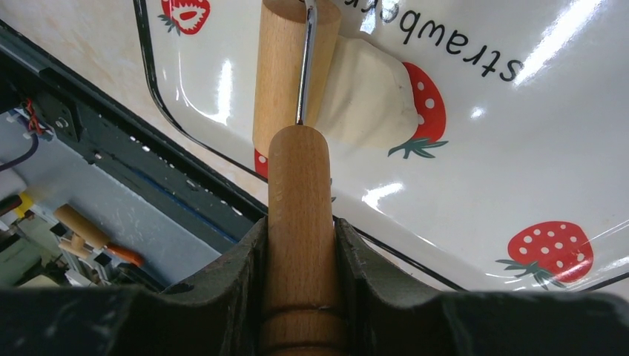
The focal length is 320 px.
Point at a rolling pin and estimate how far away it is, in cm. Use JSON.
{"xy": [66, 214], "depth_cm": 60.0}
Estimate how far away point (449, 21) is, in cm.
15.4
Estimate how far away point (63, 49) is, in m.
0.31
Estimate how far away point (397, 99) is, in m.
0.18
